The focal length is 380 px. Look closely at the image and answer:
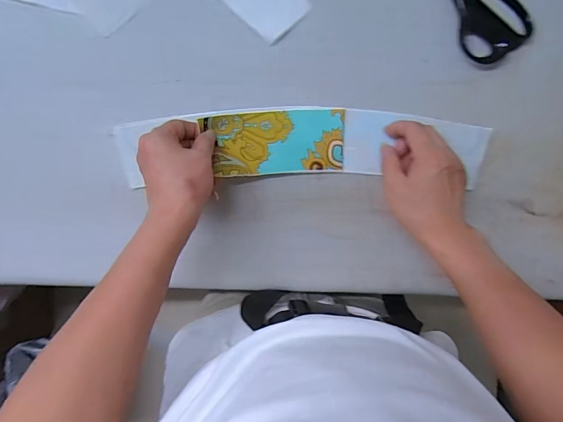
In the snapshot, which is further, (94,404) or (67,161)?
(67,161)

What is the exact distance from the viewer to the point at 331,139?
1.439ft

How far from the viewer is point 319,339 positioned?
26.5 cm

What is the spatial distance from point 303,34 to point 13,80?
33.8 centimetres

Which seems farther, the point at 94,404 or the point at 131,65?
the point at 131,65

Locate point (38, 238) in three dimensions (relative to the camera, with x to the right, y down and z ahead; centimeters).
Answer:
(-30.0, 3.4, 46.5)

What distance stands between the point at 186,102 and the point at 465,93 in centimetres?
33.4

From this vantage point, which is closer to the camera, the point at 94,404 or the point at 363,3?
the point at 94,404

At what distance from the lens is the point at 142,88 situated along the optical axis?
445 mm

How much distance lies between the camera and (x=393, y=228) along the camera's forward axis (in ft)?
1.46

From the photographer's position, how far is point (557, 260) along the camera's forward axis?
1.495 feet

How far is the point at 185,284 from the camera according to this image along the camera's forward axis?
43.2cm

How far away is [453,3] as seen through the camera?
42.8 centimetres

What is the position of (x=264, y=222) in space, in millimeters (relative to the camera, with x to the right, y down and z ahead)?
(-20, 13, 453)

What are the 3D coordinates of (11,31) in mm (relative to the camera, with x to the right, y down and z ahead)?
(-304, -201, 424)

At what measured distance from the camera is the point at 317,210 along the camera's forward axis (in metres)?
0.45

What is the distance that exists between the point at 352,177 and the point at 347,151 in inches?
1.21

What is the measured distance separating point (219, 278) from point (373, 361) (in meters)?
0.24

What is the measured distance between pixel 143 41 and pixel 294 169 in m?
0.23

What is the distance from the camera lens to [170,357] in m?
0.44

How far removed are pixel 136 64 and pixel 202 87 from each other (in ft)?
0.26
